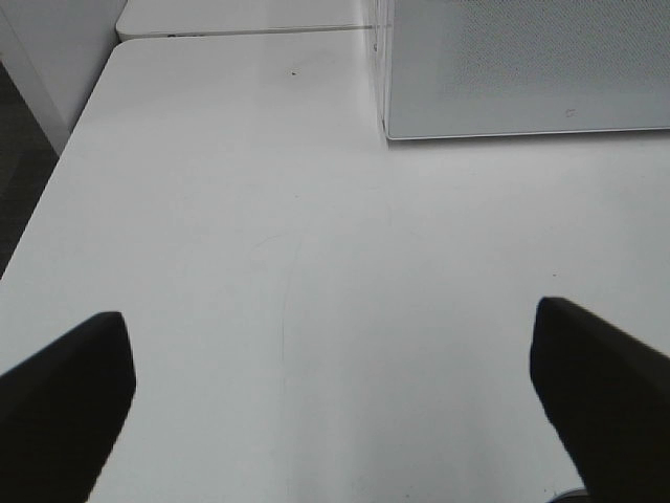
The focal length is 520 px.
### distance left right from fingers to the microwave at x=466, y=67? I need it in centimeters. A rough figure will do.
13 centimeters to the right

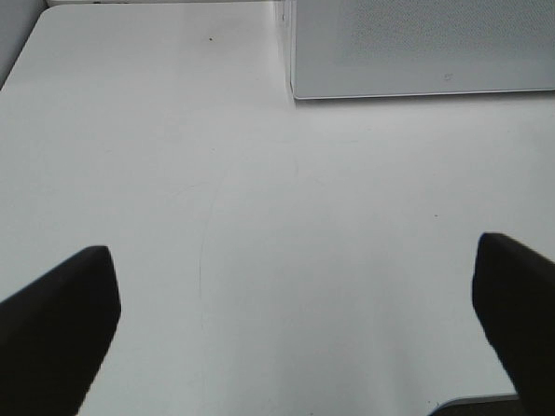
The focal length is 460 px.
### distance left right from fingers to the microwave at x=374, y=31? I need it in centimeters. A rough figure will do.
9 centimeters to the right

